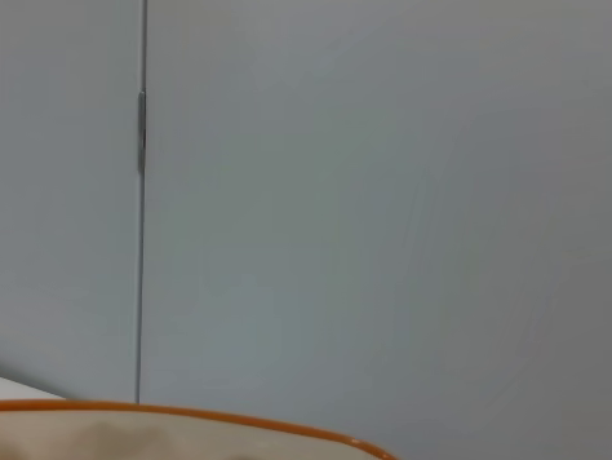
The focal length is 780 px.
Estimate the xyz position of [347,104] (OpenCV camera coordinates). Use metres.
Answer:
(0.022, -0.066, 0.414)

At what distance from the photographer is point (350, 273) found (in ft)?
1.403

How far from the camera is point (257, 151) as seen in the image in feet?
1.470

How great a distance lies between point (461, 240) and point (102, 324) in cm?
26.6

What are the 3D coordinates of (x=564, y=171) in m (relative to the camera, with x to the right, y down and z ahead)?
(0.120, -0.027, 0.362)

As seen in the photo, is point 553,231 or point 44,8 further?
point 44,8

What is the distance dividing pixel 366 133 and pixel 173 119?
0.431ft

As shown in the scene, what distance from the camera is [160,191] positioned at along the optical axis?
491 millimetres

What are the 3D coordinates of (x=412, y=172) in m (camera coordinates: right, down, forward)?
(0.055, -0.029, 0.400)

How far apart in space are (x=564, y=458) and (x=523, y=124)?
0.164 metres

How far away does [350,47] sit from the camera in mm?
410

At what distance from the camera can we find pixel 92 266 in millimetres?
534

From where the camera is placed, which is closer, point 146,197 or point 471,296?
point 471,296

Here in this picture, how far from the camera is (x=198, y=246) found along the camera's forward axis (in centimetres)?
48.0

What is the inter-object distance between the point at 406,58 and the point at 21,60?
0.975 ft

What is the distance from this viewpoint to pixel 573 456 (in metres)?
0.379

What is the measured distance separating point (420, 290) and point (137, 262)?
197mm

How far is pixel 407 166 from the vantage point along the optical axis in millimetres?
401

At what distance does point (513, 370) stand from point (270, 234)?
0.507 feet

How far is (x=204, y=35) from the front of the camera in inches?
18.10

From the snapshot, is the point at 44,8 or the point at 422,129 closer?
the point at 422,129
